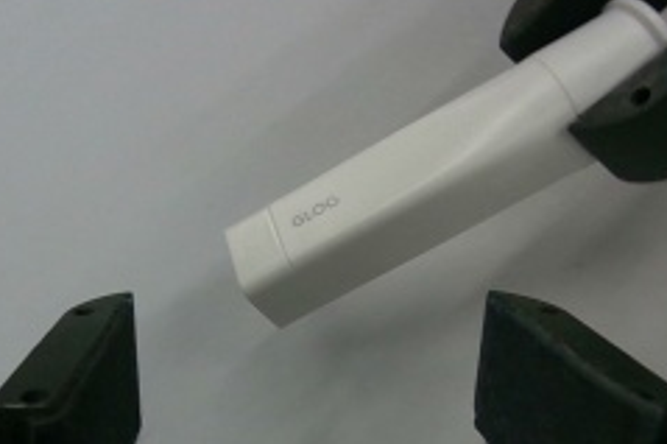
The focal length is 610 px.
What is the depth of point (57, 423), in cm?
7.0
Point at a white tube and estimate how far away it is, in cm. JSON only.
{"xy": [489, 146], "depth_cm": 11.4}
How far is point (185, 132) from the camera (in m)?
0.21
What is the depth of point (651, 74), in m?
0.10
